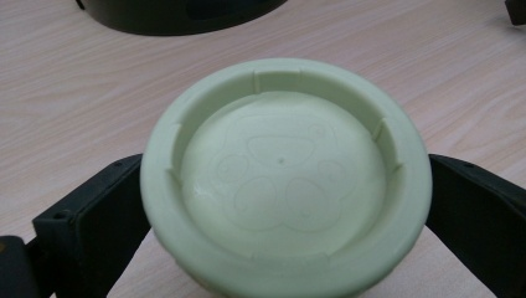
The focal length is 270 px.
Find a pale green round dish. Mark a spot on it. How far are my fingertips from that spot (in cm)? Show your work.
Where the fingertips would meet: pixel (286, 167), depth ≈ 11.4 cm
Pale green round dish: pixel (285, 170), depth ≈ 8.3 cm
Ahead = object depth − fingertip depth = 8.3 − 11.4 = -3.1 cm
Right of the fingertips ≈ -0.3 cm
Down from the fingertips ≈ -0.1 cm
Distance = √(ahead² + right² + down²) = √((-3.1)² + (-0.3)² + (-0.1)²) = 3.1 cm
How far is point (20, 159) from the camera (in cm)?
16.7
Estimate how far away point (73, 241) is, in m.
0.056
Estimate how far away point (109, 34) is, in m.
0.246
